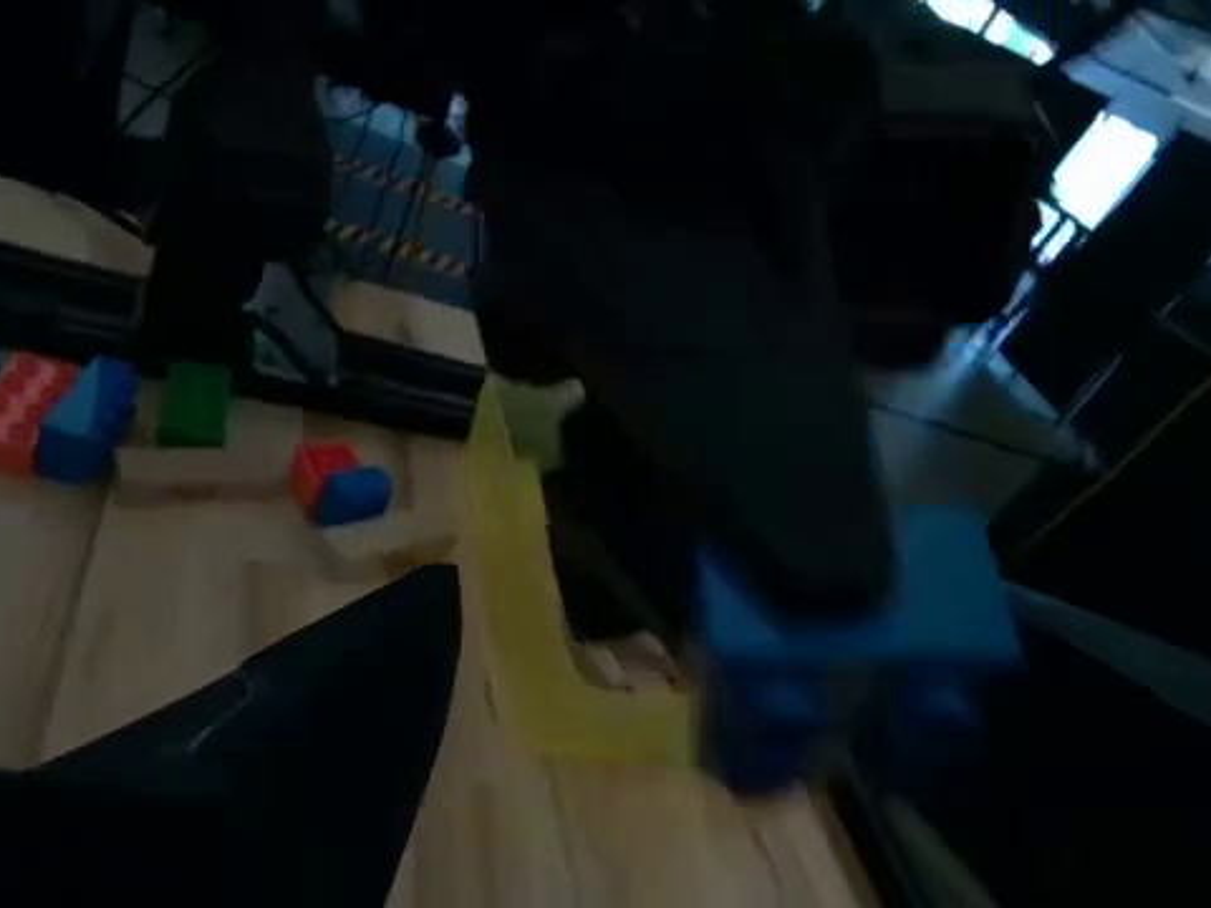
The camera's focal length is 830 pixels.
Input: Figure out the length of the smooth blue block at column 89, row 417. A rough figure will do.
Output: 7 centimetres.
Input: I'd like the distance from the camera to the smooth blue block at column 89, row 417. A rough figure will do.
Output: 39 centimetres.
